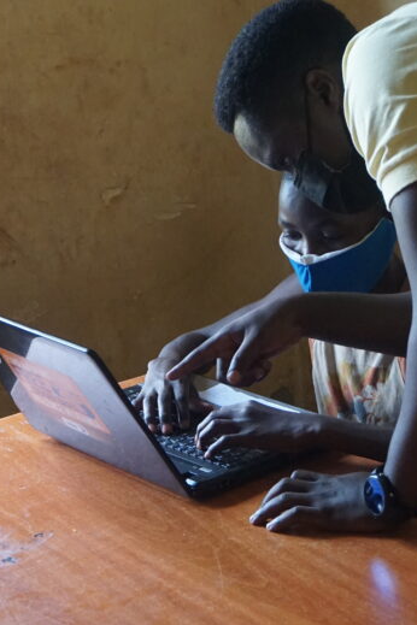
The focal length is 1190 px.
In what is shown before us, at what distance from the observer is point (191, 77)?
3.09 metres

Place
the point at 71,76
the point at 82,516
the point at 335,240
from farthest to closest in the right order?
the point at 71,76
the point at 335,240
the point at 82,516

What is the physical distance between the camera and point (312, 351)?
197 cm

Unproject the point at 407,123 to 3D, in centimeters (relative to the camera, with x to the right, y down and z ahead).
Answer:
(21, -20, 124)

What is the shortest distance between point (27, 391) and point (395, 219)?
681 mm

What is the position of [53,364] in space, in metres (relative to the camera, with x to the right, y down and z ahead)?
(-0.20, 0.07, 1.53)

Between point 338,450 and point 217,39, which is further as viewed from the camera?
point 217,39

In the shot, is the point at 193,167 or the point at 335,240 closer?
the point at 335,240

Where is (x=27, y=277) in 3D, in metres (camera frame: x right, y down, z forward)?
(-0.45, -0.09, 2.92)

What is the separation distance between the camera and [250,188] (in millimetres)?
3237

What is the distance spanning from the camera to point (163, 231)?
10.2 feet

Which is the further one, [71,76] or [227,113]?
[71,76]

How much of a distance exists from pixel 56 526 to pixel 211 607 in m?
0.31

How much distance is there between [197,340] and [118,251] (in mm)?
1170

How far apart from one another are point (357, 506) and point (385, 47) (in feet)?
1.69

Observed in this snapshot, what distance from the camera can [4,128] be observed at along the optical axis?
2.82 m

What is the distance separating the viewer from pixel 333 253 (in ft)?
6.01

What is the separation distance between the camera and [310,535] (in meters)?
1.37

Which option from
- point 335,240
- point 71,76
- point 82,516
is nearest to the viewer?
point 82,516

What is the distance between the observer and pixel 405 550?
131cm

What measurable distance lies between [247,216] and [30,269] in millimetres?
656

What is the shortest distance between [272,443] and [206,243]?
167 centimetres

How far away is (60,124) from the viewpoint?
2.90 meters
